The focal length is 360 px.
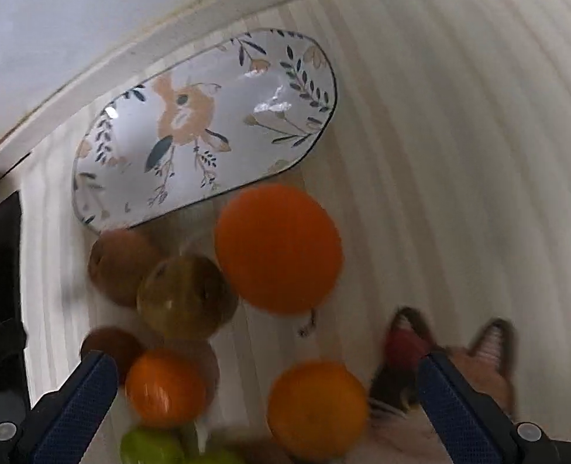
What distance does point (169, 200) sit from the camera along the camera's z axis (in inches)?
11.75

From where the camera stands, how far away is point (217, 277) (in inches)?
9.85

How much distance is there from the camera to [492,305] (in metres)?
0.21

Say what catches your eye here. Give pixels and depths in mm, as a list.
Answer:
- mid orange (317, 408): 189 mm
- striped counter (473, 216): 231 mm
- cat-shaped mat (420, 461): 199 mm
- yellowish-brown fruit (186, 296): 226 mm

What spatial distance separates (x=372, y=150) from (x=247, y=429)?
0.764ft

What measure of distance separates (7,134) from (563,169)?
648 millimetres

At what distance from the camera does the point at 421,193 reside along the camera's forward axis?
0.25 meters

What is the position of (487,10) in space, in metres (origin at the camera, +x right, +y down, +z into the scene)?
(0.199, -0.218, 0.262)

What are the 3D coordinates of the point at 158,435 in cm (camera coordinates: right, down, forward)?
(-9.6, 15.5, 23.2)

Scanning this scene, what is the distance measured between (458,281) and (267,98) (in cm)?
21.3

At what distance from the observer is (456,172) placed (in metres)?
0.24

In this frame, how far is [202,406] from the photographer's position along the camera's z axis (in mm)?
240

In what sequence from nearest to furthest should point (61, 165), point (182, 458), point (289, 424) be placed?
point (289, 424)
point (182, 458)
point (61, 165)

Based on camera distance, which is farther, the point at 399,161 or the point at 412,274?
the point at 399,161

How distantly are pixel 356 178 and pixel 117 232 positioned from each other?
191mm

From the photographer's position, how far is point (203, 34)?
1.158ft

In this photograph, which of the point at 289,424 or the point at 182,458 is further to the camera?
the point at 182,458

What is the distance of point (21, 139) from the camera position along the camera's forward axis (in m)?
0.40
